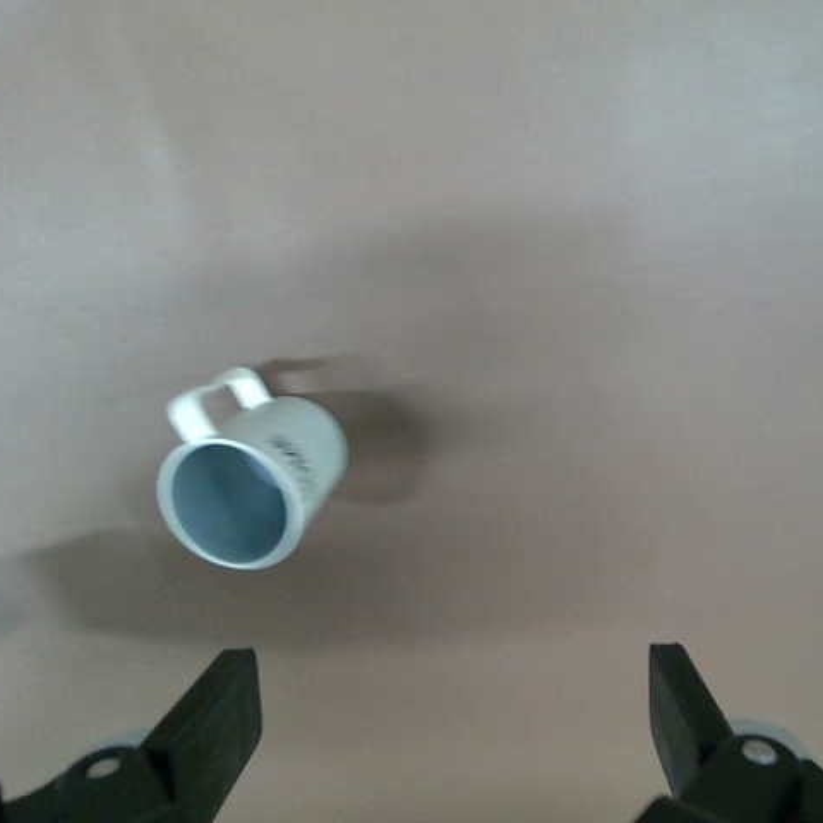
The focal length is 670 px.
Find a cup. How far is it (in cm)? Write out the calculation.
Pixel: (244, 487)
Edges: (194, 553), (278, 396)
Size in pixels = sqrt((278 - 194)**2 + (553 - 396)**2) = 178 px
True size ~ 11.0 cm
Distance = focal length * true size / size in pixels = 670 * 11.0 / 178 = 41.4 cm
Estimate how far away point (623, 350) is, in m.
0.424
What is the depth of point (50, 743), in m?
0.592
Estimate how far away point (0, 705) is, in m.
0.582
